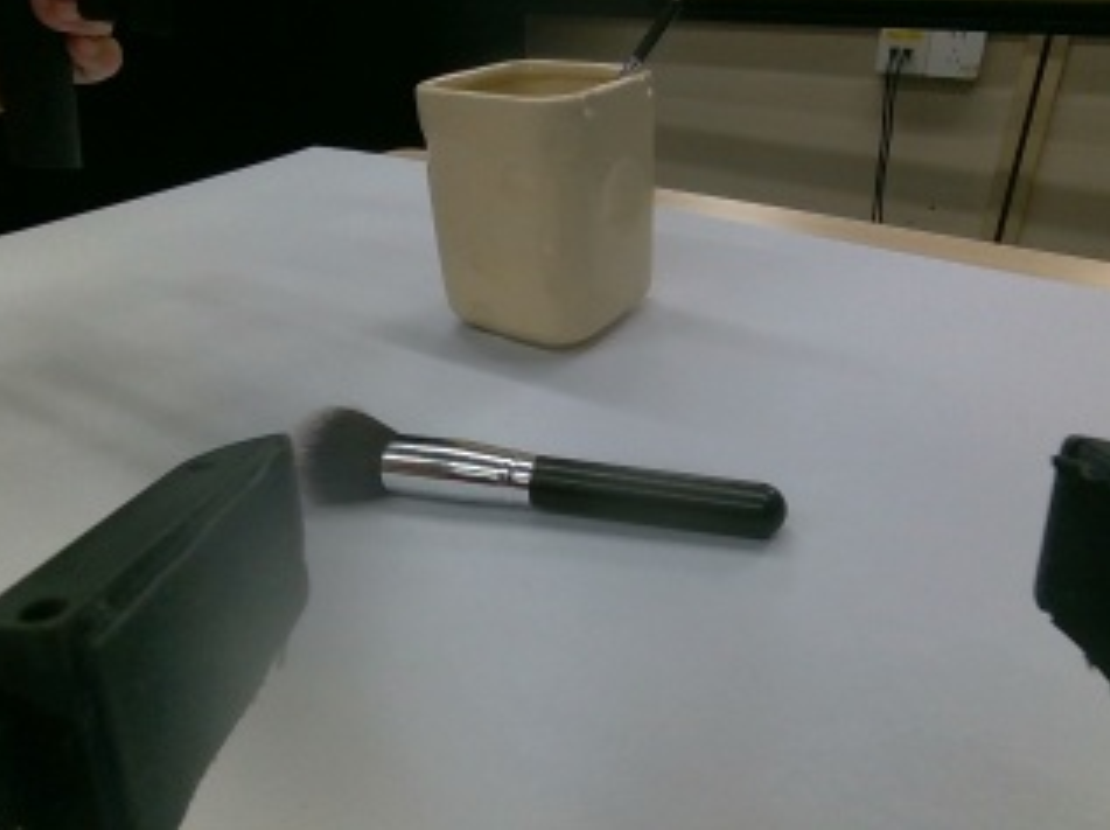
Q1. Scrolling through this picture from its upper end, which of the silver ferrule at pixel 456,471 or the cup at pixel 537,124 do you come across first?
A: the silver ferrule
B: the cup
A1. B

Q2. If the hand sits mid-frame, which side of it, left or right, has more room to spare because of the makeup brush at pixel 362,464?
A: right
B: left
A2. A

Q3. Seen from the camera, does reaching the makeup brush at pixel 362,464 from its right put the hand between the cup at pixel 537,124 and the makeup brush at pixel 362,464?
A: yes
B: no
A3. A

